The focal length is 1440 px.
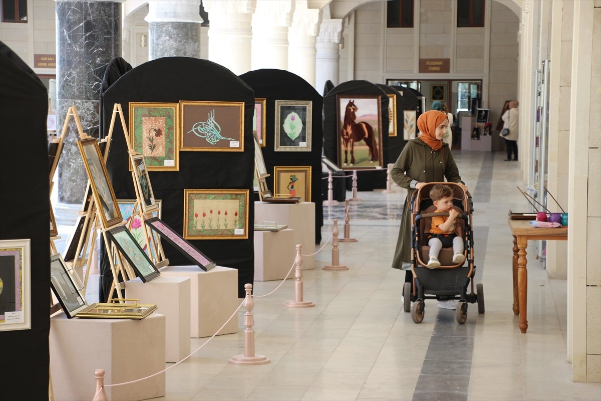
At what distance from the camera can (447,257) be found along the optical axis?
36.4ft

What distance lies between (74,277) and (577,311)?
3011mm

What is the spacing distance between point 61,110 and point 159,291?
918 centimetres

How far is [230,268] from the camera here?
10538 mm

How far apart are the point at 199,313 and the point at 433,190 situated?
2134 mm

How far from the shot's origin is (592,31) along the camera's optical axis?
8.41 m

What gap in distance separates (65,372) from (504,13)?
47.6 metres

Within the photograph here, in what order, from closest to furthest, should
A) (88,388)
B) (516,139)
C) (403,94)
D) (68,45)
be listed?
(88,388) < (68,45) < (403,94) < (516,139)

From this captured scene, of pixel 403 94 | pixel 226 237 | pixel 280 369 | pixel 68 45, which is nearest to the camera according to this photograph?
pixel 280 369

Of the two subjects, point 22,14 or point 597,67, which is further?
point 22,14

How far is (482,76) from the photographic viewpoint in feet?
179

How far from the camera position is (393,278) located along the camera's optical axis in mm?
14609

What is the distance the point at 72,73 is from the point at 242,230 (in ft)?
19.0

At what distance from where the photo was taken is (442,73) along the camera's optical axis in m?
54.8

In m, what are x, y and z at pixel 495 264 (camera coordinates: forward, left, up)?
(15.85, -2.15, -0.71)

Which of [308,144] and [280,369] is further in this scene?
[308,144]

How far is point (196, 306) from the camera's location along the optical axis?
10.3 meters

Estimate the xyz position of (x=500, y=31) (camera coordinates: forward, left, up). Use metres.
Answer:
(53.88, -7.49, 6.32)

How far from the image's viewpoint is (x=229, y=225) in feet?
40.9

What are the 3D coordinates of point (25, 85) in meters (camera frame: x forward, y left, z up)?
(5.49, 1.05, 0.44)

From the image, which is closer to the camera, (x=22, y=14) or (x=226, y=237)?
(x=226, y=237)

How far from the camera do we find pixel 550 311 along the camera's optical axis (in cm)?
1191

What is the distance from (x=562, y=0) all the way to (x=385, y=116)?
41.2 feet
